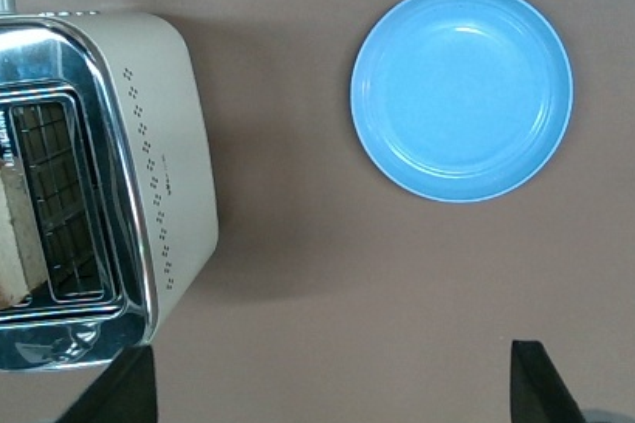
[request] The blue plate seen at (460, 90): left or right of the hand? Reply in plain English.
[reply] Right, no doubt.
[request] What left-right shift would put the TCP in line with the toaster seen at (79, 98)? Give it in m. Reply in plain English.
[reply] Roughly 0.180 metres to the left for the toaster seen at (79, 98).
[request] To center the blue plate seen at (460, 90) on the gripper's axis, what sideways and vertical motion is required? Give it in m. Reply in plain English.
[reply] To line the gripper up with the blue plate seen at (460, 90) in its own frame, it should move 0.088 metres to the right and 0.062 metres up.
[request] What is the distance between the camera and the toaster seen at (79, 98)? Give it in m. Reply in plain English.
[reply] Around 0.384 metres.
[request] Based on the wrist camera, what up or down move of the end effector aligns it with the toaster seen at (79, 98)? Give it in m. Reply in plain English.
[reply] 0.061 metres up relative to the gripper axis.
